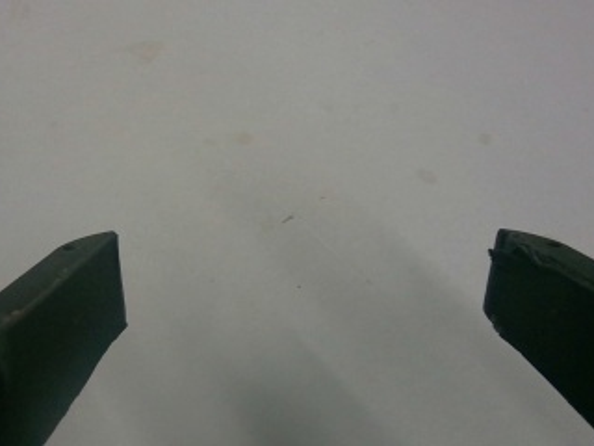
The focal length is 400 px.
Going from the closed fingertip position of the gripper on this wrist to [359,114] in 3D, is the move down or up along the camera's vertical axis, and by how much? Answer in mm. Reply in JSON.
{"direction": "up", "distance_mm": 61}

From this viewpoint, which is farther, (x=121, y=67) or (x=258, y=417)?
(x=121, y=67)

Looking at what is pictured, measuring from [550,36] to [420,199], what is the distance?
14.6 centimetres

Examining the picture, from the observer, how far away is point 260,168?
18.4 centimetres

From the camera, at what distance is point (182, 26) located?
0.741 feet

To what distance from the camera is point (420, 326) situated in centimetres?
15.5

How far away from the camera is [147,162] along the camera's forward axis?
18.2cm

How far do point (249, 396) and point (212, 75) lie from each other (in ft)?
0.521

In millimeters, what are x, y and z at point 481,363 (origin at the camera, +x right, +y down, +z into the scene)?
(66, 51, 150)

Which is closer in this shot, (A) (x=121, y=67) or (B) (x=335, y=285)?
(B) (x=335, y=285)

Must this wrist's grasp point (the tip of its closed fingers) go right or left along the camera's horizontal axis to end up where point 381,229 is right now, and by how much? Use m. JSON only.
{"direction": "right", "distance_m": 0.035}

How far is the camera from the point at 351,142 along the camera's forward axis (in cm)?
19.6

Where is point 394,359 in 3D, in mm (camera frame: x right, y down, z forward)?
(35, 49, 148)

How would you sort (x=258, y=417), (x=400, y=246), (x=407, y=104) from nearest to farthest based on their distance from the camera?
1. (x=258, y=417)
2. (x=400, y=246)
3. (x=407, y=104)

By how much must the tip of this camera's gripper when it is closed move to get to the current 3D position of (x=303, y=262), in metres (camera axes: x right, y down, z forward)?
(0.002, 0.010, 0.051)

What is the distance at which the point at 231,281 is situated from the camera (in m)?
0.157

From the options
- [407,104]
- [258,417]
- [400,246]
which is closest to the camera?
[258,417]

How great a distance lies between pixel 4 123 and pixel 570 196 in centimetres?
26.8

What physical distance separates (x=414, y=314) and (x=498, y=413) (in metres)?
0.041

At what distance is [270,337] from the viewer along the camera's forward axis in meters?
0.147

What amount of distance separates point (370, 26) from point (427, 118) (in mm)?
71

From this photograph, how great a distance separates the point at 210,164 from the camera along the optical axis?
18.4 cm

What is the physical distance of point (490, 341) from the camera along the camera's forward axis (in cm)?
15.5

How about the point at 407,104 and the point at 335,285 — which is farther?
the point at 407,104

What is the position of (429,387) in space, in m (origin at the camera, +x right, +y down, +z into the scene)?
(0.046, 0.057, 0.144)

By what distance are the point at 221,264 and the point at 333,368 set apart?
0.058 meters

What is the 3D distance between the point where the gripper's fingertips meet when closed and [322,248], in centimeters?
5.6
